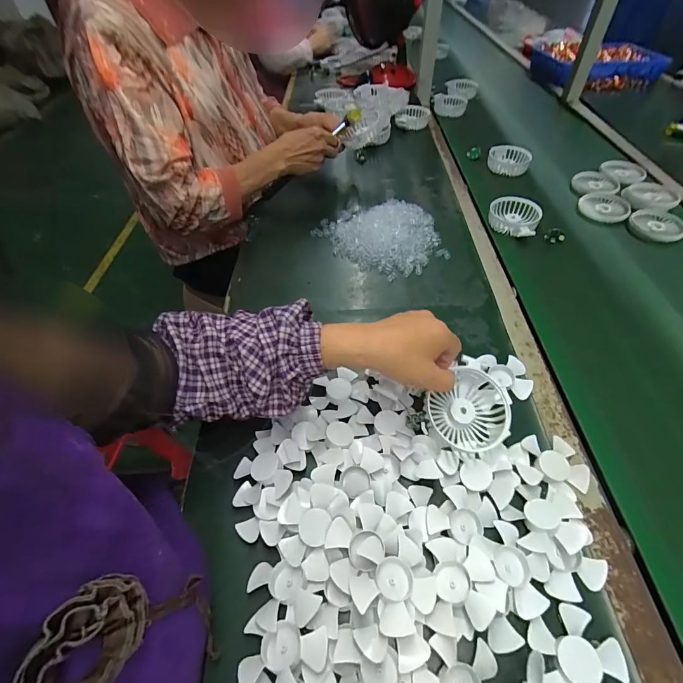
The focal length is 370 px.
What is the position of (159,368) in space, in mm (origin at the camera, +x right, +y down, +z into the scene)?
(-167, 24, 346)

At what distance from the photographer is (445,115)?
1.14 metres

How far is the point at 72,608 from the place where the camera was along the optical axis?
0.683 feet

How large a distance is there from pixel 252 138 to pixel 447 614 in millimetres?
830

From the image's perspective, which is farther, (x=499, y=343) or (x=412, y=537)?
(x=499, y=343)

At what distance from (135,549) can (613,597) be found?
0.40 metres

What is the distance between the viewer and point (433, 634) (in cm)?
29.9

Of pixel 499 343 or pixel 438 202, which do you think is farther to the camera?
pixel 438 202

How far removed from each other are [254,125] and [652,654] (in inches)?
37.70

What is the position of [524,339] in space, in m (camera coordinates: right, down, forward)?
(0.261, -0.003, 0.523)

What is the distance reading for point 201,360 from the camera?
0.36 m

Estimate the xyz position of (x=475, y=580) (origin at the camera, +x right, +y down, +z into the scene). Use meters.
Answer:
(0.115, 0.206, 0.320)

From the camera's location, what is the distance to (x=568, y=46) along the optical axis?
137.1cm

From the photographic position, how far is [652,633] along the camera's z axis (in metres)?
0.31

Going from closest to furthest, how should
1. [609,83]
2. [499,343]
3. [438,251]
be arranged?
1. [499,343]
2. [438,251]
3. [609,83]

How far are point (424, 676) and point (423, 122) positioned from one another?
118.8cm

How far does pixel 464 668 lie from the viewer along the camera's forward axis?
0.29 m

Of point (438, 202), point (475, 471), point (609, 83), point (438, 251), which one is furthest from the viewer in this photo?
point (609, 83)

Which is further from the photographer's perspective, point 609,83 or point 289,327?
point 609,83

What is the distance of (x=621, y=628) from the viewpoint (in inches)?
12.22

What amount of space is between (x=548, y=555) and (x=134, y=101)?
77.6cm

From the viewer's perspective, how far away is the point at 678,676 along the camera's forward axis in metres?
0.29

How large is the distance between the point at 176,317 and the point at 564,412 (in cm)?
45.7
